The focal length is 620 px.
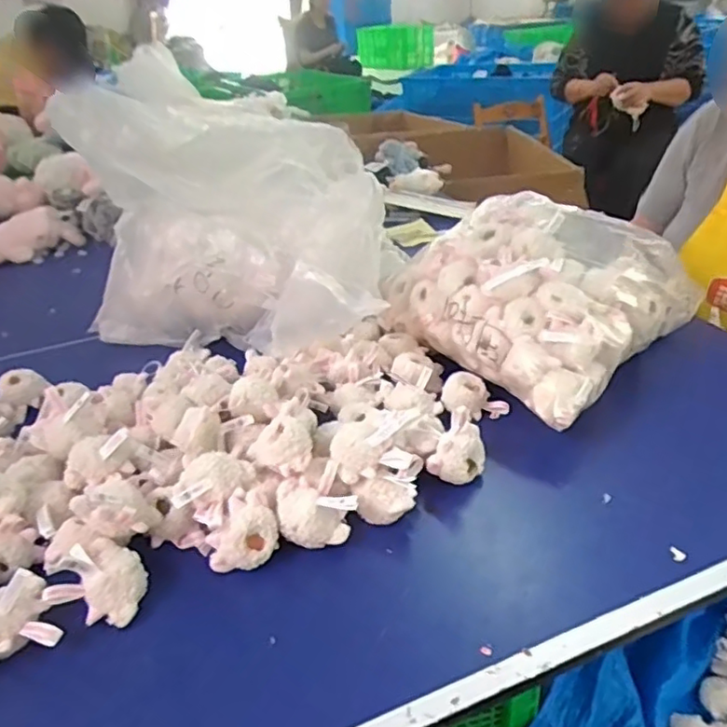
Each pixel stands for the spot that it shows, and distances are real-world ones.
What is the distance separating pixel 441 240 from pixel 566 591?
1.541 feet

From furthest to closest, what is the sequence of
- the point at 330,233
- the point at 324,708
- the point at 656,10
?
the point at 656,10 > the point at 330,233 > the point at 324,708

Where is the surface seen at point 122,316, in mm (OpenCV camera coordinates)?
(-359, -70, 928)

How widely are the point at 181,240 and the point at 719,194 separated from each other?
845mm

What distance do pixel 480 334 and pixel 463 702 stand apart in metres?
0.390

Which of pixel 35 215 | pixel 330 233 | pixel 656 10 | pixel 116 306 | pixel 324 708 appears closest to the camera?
pixel 324 708

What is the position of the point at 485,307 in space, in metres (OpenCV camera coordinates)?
(0.142, -0.066, 0.726)

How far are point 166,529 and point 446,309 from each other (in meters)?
0.401

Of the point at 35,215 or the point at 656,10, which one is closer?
the point at 35,215

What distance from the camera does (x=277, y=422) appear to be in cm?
61.1

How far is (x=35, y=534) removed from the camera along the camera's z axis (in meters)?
0.572

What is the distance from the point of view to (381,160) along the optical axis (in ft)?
5.013

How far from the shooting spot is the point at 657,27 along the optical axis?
214.2 centimetres

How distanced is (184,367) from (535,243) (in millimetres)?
448

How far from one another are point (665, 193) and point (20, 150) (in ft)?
5.989

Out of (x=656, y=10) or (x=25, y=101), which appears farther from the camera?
(x=656, y=10)

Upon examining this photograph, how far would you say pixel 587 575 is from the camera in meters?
0.539

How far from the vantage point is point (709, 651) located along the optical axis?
987mm

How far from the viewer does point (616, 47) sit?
2233 mm

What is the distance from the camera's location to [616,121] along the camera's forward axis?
88.42 inches

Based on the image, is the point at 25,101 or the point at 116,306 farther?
the point at 25,101

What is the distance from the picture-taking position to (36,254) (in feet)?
4.327

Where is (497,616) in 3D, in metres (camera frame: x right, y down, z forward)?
(0.109, 0.207, 0.509)
